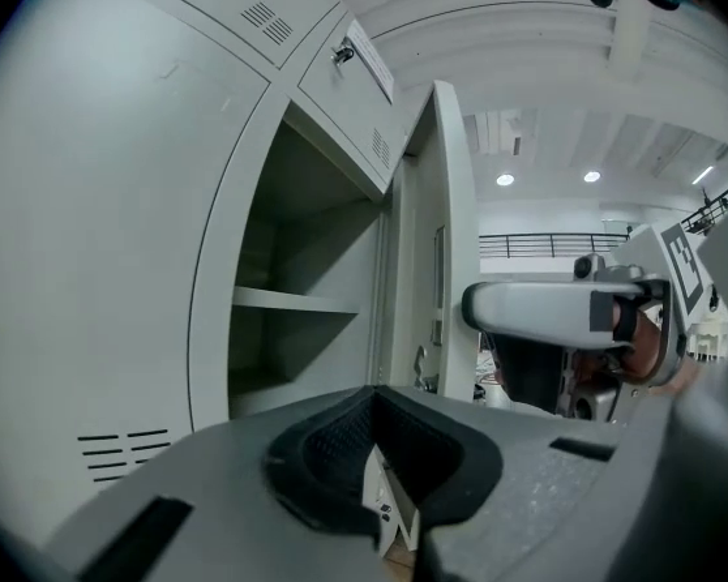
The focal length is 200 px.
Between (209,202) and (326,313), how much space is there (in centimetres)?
33.8

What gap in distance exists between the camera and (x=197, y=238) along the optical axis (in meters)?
0.113

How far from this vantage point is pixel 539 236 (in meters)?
4.618

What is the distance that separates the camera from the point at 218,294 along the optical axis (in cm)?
12.8

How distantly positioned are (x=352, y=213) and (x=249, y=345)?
0.472 meters

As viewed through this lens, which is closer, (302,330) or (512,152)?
(302,330)

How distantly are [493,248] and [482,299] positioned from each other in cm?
681.6

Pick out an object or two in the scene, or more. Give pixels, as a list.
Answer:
- door (453, 259)

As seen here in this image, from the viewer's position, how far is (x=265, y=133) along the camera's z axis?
5.79 inches

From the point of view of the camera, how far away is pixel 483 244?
5.617 m

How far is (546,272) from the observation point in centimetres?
449.0

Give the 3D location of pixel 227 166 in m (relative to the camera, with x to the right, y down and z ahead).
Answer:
(-0.109, -0.099, 0.124)

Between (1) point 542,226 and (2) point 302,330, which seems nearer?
(2) point 302,330

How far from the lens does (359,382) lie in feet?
1.207

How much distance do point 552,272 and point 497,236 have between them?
6.523 feet

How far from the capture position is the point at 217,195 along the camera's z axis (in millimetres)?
122

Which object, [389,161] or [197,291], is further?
[389,161]

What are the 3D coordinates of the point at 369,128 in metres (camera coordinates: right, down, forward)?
(0.009, -0.305, 0.308)
